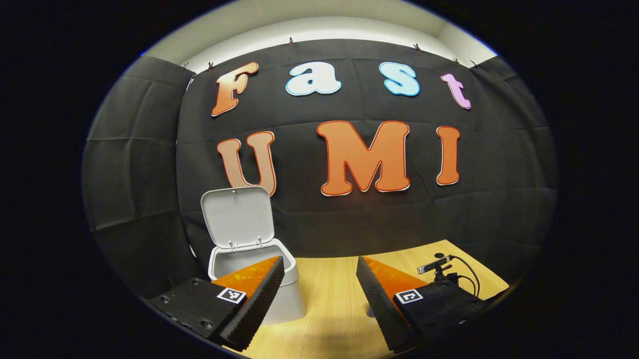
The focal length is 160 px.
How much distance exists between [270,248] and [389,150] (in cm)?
63.0

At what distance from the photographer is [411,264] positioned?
58.8cm

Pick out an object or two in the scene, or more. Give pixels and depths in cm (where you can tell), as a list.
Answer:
- table [329,299]: 46.8 cm
- black cloth wall [349,219]: 70.2 cm
- stand [438,274]
- bin [289,299]: 32.9 cm

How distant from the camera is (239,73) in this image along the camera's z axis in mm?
653

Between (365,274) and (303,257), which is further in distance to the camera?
(303,257)

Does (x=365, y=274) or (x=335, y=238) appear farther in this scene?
(x=335, y=238)

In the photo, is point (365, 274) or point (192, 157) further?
point (192, 157)

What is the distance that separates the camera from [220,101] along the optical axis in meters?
0.687

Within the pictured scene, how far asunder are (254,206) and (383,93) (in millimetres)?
749

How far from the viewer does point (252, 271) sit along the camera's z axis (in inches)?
4.15

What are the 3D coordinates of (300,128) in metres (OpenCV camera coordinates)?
(-0.081, -0.266, 0.654)

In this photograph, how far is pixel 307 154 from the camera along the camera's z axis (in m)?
0.668

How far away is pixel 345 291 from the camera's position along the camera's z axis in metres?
0.505

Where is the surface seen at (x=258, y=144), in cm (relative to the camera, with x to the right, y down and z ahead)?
(-26.2, -18.7, 63.8)

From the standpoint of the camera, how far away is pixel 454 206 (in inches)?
24.73

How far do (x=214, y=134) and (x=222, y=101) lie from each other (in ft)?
0.747

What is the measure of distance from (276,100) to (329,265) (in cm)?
96.5

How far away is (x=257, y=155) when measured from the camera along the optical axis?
66.2cm
